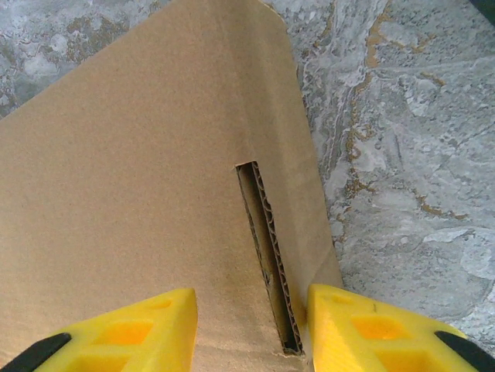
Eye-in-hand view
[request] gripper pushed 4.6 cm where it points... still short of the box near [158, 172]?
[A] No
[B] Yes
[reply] A
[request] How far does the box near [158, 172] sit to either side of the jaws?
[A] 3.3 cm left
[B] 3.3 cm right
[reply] A
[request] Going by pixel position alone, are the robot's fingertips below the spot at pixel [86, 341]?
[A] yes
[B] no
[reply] B
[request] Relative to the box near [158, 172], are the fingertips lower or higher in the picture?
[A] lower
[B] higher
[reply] A
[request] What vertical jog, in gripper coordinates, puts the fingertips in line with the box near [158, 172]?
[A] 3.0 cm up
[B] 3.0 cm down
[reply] A
